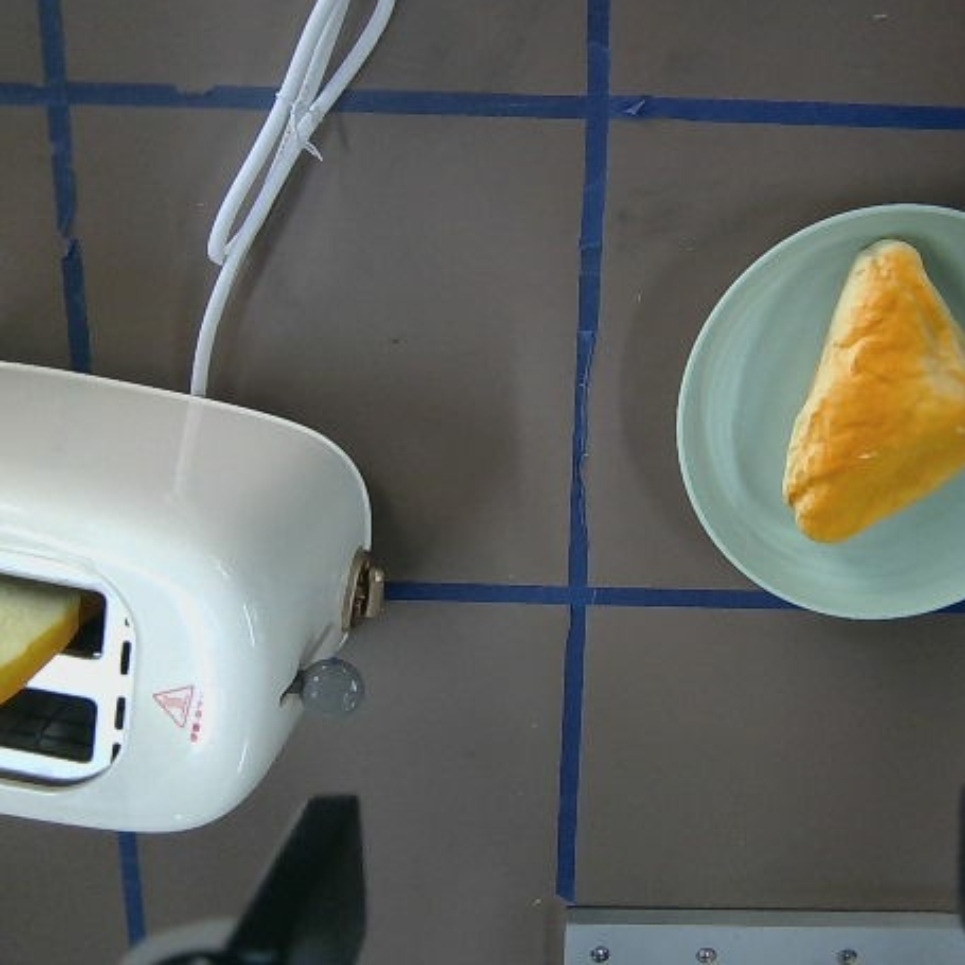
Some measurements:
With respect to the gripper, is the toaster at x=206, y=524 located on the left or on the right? Left
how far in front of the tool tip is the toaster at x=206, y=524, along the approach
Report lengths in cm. Approximately 20 centimeters
